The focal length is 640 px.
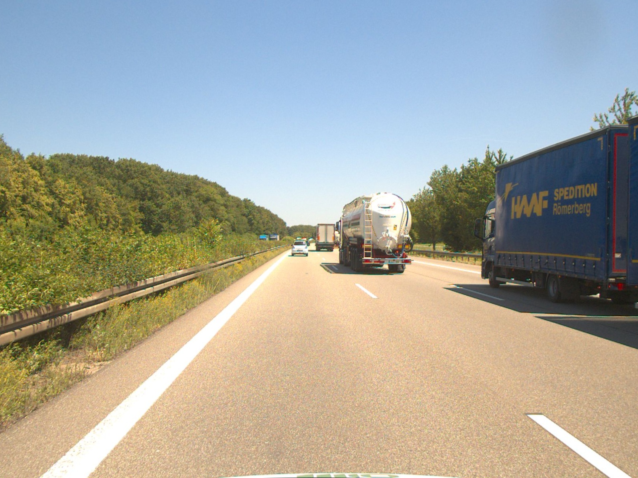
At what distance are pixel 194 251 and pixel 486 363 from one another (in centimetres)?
1355

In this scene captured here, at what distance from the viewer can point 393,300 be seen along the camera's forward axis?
1680 cm

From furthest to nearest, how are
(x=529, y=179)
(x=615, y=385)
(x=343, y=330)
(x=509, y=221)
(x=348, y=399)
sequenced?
(x=509, y=221) → (x=529, y=179) → (x=343, y=330) → (x=615, y=385) → (x=348, y=399)

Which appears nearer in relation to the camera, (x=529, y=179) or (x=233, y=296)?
(x=233, y=296)

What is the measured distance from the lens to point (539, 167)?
59.4ft

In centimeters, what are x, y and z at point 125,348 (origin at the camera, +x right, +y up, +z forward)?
(-272, -148, 906)

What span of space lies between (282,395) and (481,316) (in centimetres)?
795

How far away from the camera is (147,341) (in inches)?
377

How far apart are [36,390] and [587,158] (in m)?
13.1

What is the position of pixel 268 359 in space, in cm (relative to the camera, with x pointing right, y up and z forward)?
(-64, -147, 827)

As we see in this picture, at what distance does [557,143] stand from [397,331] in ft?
28.1

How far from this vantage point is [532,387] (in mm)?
6879

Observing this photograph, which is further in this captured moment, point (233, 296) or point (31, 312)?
point (233, 296)

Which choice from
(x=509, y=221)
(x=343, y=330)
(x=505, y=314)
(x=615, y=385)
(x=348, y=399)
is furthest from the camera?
(x=509, y=221)

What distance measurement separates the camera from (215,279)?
1930cm

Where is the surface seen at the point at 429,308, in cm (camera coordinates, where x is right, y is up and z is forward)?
(256, -153, 1497)

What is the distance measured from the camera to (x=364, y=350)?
29.7 ft

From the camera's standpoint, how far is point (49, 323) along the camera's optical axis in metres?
7.56

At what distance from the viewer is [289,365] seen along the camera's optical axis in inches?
313

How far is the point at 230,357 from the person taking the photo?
8410 mm

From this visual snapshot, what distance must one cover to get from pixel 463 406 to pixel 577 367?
273cm

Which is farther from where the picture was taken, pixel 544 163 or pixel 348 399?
pixel 544 163

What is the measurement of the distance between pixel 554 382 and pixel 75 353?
5.97 metres
